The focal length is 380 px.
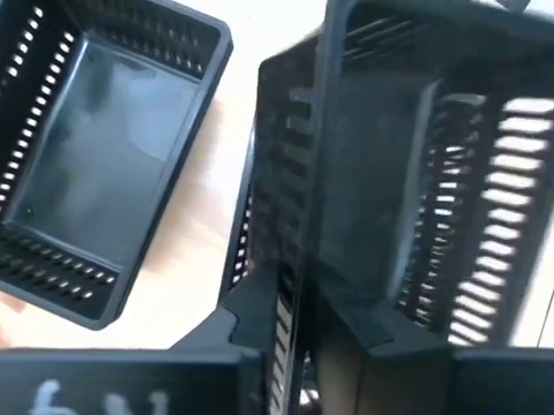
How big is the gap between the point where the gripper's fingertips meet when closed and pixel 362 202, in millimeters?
91

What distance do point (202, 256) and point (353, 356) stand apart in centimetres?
22.0

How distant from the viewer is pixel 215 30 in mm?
189

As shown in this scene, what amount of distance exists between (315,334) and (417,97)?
14.2 cm

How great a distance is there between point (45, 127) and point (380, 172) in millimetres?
218

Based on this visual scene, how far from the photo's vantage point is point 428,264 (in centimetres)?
20.4

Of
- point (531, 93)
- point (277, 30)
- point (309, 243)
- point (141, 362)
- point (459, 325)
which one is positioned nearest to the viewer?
point (141, 362)

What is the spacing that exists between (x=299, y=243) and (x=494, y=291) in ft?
0.440

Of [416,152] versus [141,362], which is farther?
[416,152]

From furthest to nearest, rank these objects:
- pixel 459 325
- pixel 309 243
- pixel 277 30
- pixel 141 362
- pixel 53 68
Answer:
1. pixel 277 30
2. pixel 53 68
3. pixel 459 325
4. pixel 309 243
5. pixel 141 362

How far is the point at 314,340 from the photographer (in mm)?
92

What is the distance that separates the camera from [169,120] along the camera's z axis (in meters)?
0.245

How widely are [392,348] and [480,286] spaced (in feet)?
0.508

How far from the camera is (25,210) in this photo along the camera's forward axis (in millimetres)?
239

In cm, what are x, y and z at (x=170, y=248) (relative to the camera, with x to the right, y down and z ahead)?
(-8.0, 3.1, 27.5)

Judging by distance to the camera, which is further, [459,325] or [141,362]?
[459,325]

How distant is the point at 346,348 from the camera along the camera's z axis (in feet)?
0.232

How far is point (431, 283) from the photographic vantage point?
0.669ft

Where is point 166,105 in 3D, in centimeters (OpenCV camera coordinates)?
(-7.5, -6.9, 24.6)

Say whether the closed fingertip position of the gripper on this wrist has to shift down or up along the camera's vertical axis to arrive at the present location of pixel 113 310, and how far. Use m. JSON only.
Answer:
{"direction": "down", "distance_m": 0.030}

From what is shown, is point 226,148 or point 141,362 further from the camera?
point 226,148

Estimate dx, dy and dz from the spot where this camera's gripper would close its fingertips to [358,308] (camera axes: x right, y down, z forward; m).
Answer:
(0.013, 0.001, -0.036)

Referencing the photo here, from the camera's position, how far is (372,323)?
67 millimetres

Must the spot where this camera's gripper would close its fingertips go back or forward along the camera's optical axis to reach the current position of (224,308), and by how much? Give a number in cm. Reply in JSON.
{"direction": "back", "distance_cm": 3.8}

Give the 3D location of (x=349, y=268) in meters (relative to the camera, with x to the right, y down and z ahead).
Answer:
(0.036, 0.031, 0.191)

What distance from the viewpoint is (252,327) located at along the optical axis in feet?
0.212

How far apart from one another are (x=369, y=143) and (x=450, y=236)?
2.58 inches
